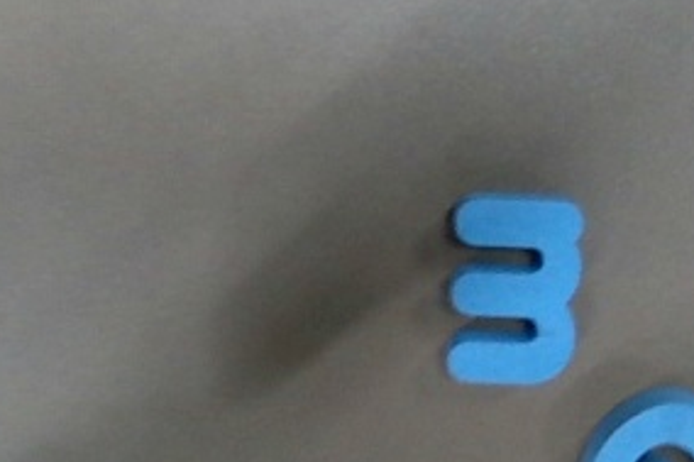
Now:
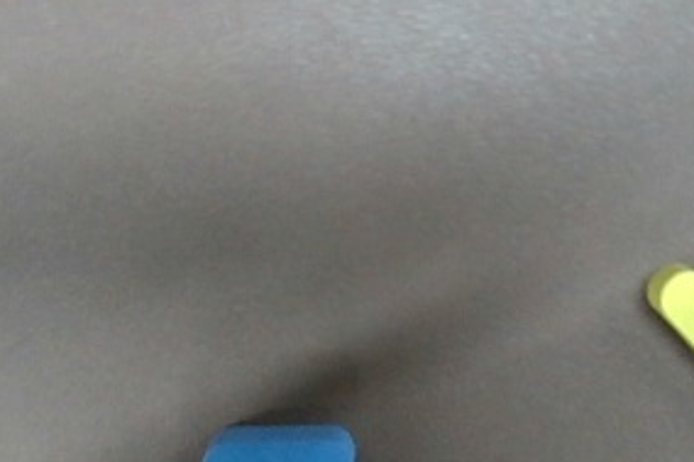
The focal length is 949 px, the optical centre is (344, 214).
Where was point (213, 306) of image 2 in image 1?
[396, 111]
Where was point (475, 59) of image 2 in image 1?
out of view
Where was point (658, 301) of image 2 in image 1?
out of view
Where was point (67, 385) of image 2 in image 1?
[294, 210]
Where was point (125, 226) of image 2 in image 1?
[307, 64]
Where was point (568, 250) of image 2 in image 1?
out of view
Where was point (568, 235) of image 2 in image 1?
out of view
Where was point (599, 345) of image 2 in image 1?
out of view
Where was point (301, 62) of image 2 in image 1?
out of view
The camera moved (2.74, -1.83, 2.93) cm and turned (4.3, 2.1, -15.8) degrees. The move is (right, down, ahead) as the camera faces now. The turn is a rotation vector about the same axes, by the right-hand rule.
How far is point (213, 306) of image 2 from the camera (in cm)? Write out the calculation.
Same point in image 1: (396, 111)
Lens distortion: small
With the camera's turn undone = (396, 111) rotated by (-4.3, -2.1, 15.8) degrees = (378, 195)
Shift in x = 378 − 213 = 165 px
Pixels from centre = 378 − 344 = 34 px
Depth = (focal length × move right − pixels from centre × move ahead) ÷ shift = (949 × 2.74 − 34 × 2.93) ÷ 165 = (2600.26 − 99.62) ÷ 165 = 2500.64 ÷ 165 = 15.2 cm
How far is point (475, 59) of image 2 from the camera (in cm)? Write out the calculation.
Same point in image 1: out of view, so can't triangulate
Depth by eye ≈ 14.6 cm
